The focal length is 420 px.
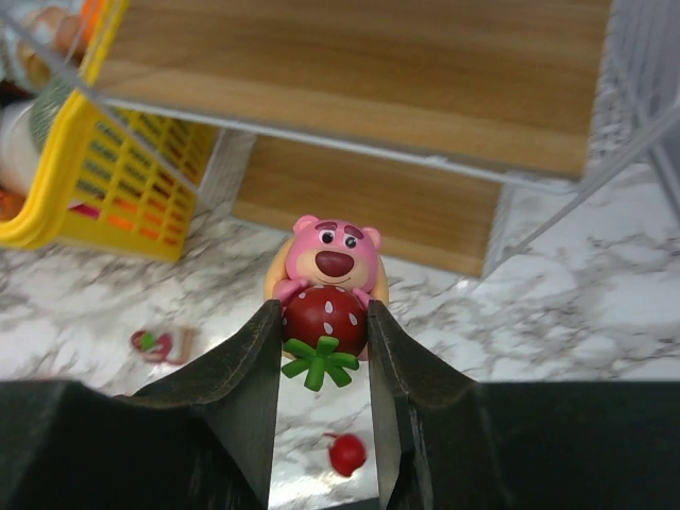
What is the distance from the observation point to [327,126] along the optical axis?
229 millimetres

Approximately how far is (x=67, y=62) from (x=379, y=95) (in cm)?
33.9

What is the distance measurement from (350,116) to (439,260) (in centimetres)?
25.2

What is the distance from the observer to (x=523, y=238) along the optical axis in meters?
0.452

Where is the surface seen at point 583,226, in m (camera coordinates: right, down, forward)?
(0.260, -0.033, 0.446)

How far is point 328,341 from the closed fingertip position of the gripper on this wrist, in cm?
1.8

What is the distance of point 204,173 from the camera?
20.06 inches

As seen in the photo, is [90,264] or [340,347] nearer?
[340,347]

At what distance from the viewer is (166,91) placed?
0.249 m

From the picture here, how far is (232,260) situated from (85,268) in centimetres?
18.8

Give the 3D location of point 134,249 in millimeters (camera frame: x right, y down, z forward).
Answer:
(-195, -8, 388)

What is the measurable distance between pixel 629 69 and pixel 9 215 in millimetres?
734

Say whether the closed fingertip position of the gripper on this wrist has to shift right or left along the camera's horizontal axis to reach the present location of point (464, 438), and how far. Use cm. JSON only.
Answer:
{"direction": "right", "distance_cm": 1.9}

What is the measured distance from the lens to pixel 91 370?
0.478m

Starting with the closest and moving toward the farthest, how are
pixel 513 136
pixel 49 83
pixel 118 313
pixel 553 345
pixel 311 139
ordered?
pixel 513 136 → pixel 311 139 → pixel 49 83 → pixel 553 345 → pixel 118 313

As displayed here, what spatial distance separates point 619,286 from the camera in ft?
1.406

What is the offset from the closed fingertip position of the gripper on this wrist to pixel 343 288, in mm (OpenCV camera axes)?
(6, -8, 2)

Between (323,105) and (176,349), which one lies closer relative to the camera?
(323,105)

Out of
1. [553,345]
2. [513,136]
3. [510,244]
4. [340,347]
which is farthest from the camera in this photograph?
[510,244]

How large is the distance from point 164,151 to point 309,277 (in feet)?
1.037

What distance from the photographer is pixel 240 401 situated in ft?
0.285

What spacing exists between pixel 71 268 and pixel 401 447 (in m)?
0.561

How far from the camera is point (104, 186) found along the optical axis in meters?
0.326

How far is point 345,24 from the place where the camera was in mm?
242

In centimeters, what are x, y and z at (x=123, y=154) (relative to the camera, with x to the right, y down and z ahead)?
(-18.1, -8.5, 34.2)

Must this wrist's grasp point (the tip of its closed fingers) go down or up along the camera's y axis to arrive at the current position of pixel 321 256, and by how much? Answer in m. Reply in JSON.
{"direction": "up", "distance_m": 0.020}

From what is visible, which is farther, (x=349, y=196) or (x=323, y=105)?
(x=349, y=196)
